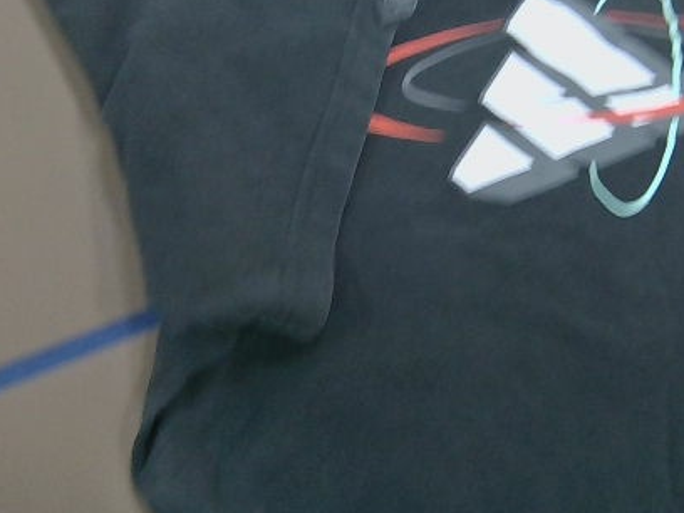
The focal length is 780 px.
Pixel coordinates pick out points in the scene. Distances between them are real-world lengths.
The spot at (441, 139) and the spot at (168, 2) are 6 inches apart.
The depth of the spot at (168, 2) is 15 inches.
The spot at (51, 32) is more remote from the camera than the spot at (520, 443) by 2 inches.
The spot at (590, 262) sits 14 inches from the camera.
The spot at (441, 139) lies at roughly 15 inches from the camera.
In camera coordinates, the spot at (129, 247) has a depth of 14 inches.
